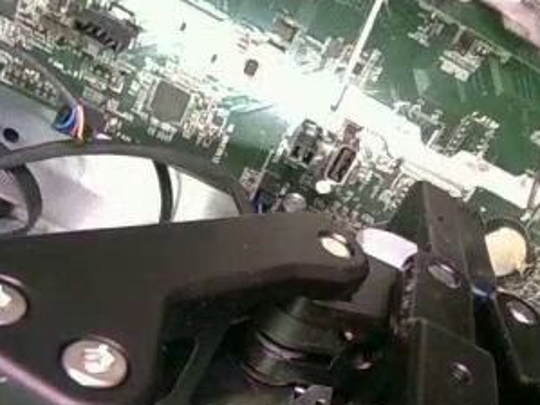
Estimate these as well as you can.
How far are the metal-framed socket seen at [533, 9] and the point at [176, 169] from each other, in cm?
About 12.8cm, straight-line.
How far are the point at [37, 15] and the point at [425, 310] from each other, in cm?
About 18.0cm, straight-line.
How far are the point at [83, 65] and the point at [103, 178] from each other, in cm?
About 4.8cm, straight-line.
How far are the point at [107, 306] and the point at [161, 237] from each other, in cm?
About 1.9cm, straight-line.
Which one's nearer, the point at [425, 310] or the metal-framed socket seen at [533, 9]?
The point at [425, 310] is closest.
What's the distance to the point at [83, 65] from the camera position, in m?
It's 0.248m away.
